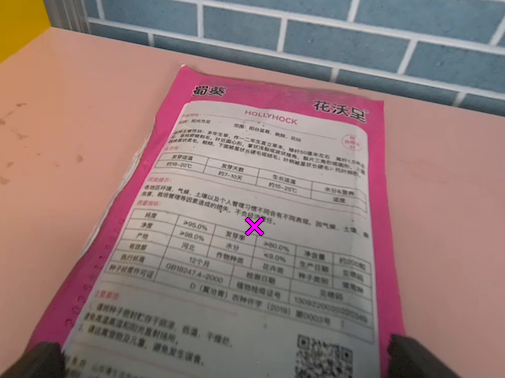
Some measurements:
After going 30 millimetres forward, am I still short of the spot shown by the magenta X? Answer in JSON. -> {"result": true}
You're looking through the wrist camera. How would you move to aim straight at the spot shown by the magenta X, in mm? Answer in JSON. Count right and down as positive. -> {"right_mm": 12, "down_mm": -4}
